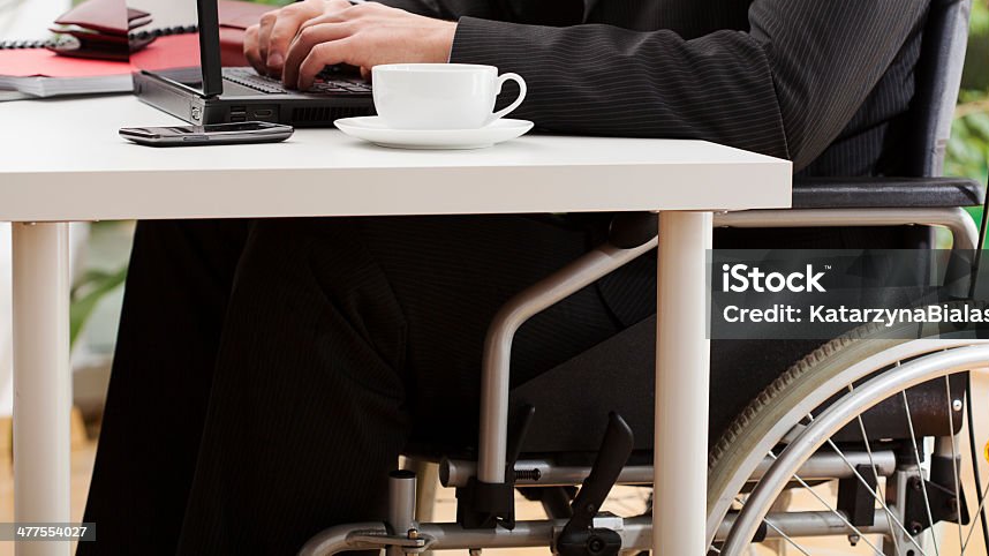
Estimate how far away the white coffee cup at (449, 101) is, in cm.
310.3
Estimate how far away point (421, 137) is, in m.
3.082
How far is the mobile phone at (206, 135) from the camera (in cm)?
309.8
